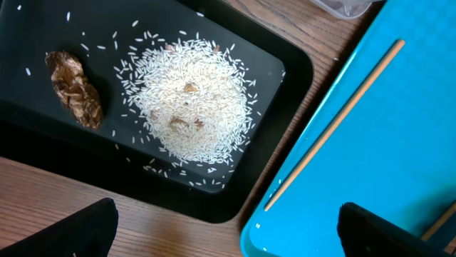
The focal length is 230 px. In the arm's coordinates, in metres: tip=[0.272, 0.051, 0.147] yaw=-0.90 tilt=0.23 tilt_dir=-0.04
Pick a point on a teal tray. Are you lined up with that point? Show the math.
Teal tray: pixel (382, 166)
Spot straight below the gripper: (205, 122)
Gap right in the image ≈ 0.223 m
Gap up in the image ≈ -0.065 m
Image right, in the arm's axes = (cos(yaw), sin(yaw)) = (cos(-0.90), sin(-0.90)) = (0.622, -0.783)
Image up, in the arm's axes = (-sin(yaw), cos(yaw)) = (0.783, 0.622)
Move = gap right × image right + gap up × image up = 0.223 × (0.622, -0.783) + (-0.065) × (0.783, 0.622) = (0.088, -0.215) m
Target = tip + move = (0.272, 0.051) + (0.088, -0.215) = (0.360, -0.164) m
Distance to move = √(0.088² + (-0.215)²) = 0.232 m
Lined up (within 0.02 m)? 0.232 ≥ 0.02, so no
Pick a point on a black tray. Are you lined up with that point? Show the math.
Black tray: pixel (46, 141)
Spot straight below the gripper: (205, 122)
Gap right in the image ≈ -0.151 m
Gap up in the image ≈ -0.014 m
Image right, in the arm's axes = (cos(yaw), sin(yaw)) = (cos(-0.90), sin(-0.90)) = (0.622, -0.783)
Image up, in the arm's axes = (-sin(yaw), cos(yaw)) = (0.783, 0.622)
Move = gap right × image right + gap up × image up = -0.151 × (0.622, -0.783) + (-0.014) × (0.783, 0.622) = (-0.105, 0.110) m
Target = tip + move = (0.272, 0.051) + (-0.105, 0.110) = (0.167, 0.161) m
Distance to move = √((-0.105)² + 0.110²) = 0.152 m
Lined up (within 0.02 m)? 0.152 ≥ 0.02, so no
